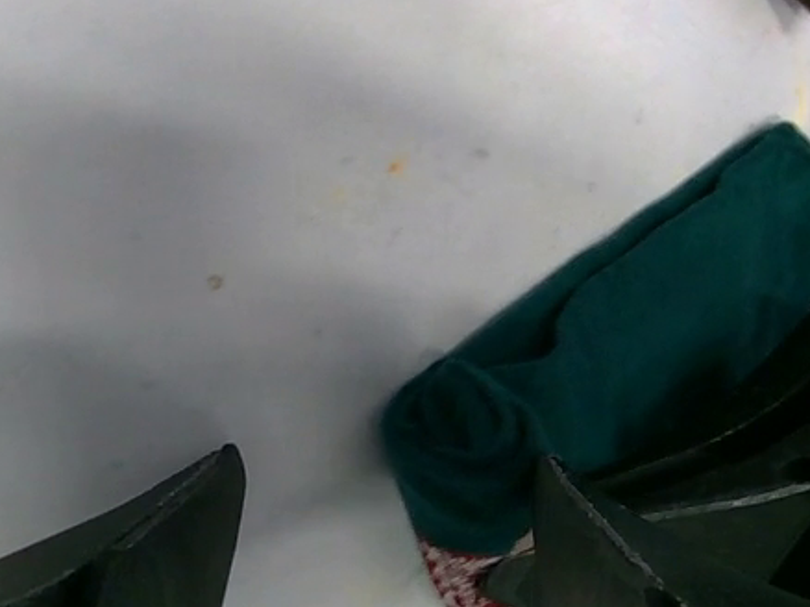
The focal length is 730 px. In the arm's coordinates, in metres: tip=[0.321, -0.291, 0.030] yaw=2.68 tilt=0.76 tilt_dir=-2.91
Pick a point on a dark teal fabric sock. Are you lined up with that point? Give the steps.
Dark teal fabric sock: at (666, 311)
Where the gripper would land, going straight down: (333, 429)
Error right in the image ≈ 0.102 m
Error up in the image ≈ 0.012 m
Image right, in the arm's axes = (cos(yaw), sin(yaw)) = (cos(2.68), sin(2.68)) = (-0.895, 0.445)
Image up, in the arm's axes = (-sin(yaw), cos(yaw)) = (-0.445, -0.895)
Move = error right * image right + error up * image up = 0.102 * (-0.895, 0.445) + 0.012 * (-0.445, -0.895) = (-0.097, 0.035) m
Target = tip + move = (0.321, -0.291) + (-0.097, 0.035) = (0.224, -0.256) m
Length of the move = sqrt((-0.097)^2 + 0.035^2) = 0.103 m
Lined up (within 0.02 m)? 0.103 >= 0.02, so no
